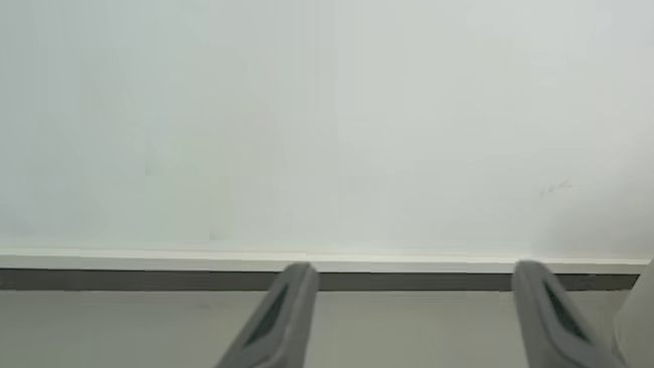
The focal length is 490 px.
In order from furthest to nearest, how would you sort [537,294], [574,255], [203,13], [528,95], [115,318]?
[574,255] > [115,318] > [528,95] > [203,13] > [537,294]

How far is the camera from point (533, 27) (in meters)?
0.589

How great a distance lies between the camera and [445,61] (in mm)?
607

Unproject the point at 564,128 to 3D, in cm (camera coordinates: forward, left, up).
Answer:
(66.2, -33.4, 8.1)

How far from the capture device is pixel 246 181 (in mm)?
678

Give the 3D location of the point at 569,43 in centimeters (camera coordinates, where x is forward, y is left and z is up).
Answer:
(60.1, -30.6, 17.9)

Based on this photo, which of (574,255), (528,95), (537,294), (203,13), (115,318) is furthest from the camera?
(574,255)

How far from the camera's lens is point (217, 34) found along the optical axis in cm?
58.1

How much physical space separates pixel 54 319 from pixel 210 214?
253 millimetres

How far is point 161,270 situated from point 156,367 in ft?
0.479

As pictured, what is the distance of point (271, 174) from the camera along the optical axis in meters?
0.673

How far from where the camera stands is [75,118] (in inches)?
24.47

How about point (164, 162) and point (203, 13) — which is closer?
point (203, 13)

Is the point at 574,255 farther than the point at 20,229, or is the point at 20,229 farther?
the point at 574,255

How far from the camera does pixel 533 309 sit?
85 mm

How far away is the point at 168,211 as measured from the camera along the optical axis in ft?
2.276

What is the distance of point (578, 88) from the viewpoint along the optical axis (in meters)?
0.632

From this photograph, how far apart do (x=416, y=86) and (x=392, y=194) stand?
0.521ft

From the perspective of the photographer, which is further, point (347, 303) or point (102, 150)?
point (347, 303)

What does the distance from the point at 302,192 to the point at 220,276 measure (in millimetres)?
186

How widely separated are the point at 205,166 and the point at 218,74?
122mm

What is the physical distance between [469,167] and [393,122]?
0.134m

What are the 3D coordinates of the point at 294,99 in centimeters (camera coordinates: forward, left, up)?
(62.3, 3.7, 10.2)
